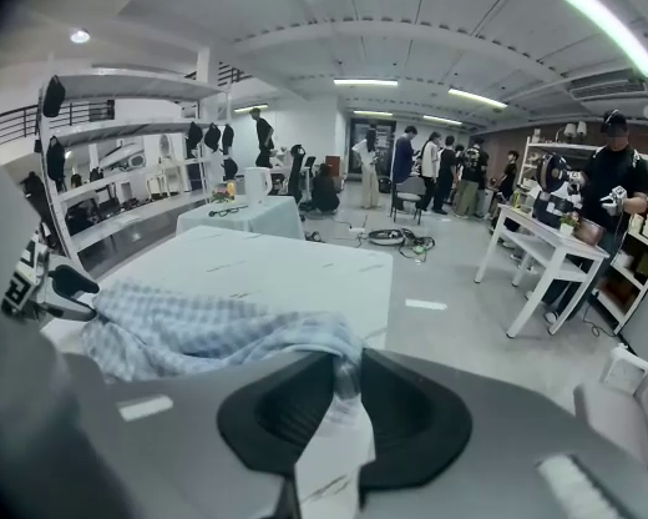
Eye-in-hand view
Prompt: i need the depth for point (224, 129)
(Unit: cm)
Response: It's 191.7 centimetres away.

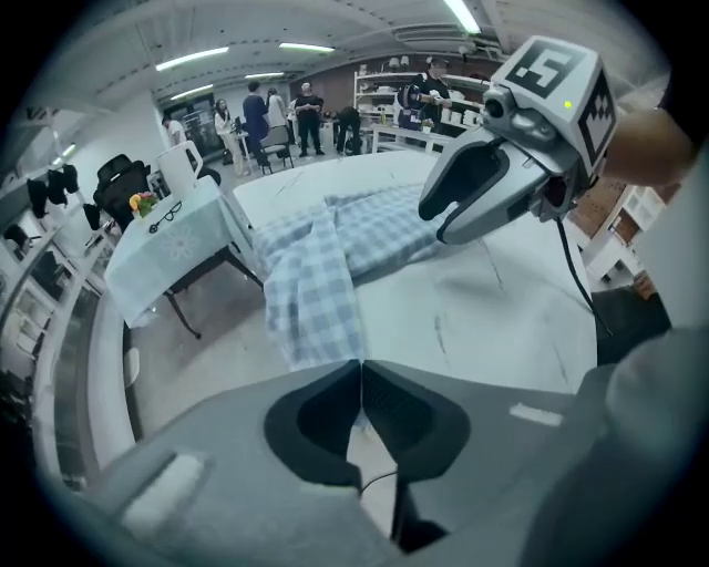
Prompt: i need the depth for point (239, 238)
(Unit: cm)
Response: It's 65.1 centimetres away.

